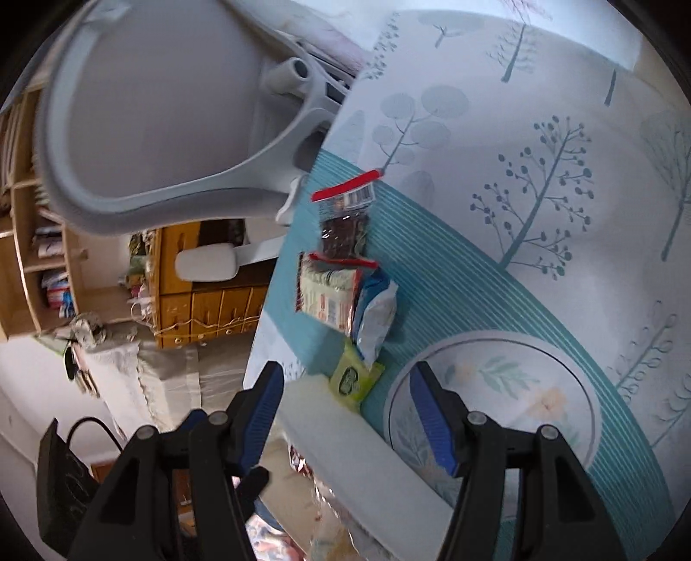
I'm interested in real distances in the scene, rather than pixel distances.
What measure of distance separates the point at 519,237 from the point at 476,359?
9.3cm

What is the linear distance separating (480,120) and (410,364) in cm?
20.8

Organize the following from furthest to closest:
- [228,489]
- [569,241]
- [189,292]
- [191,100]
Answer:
[189,292] → [191,100] → [569,241] → [228,489]

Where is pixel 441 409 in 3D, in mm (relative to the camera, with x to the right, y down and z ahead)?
(33, 39, 82)

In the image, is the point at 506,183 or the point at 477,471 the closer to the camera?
the point at 477,471

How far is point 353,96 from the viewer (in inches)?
8.62

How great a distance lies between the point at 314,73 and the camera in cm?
29.2

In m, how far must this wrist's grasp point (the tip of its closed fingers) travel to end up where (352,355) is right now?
0.109

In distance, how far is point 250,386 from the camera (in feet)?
1.446

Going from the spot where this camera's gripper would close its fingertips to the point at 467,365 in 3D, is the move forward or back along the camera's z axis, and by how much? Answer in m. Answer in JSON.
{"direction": "forward", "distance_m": 0.052}

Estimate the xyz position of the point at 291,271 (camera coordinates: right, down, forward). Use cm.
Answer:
(-6.8, -3.1, 31.2)

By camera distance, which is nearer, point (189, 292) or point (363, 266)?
point (363, 266)

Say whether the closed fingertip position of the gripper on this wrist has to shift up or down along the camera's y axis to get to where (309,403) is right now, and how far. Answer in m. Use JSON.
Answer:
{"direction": "down", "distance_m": 0.066}

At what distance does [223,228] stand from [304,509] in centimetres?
142.5

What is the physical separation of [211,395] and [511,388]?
1624 mm

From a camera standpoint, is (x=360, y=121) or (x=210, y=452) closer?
(x=210, y=452)

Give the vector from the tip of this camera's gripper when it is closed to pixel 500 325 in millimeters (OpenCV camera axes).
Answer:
(106, -16, 33)

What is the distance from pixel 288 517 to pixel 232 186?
0.494m

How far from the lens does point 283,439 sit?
0.381 metres

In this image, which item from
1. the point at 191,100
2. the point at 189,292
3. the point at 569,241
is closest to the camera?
the point at 569,241

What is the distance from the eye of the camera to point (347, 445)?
0.705 ft

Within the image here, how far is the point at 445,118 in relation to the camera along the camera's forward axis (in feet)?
0.540

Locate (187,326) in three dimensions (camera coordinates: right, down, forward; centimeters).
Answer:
(-76.0, 14.1, 108.4)

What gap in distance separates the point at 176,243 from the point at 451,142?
0.980m

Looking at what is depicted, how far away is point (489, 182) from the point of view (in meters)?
0.154

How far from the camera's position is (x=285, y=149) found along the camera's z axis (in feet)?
1.079

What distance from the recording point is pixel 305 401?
239 mm
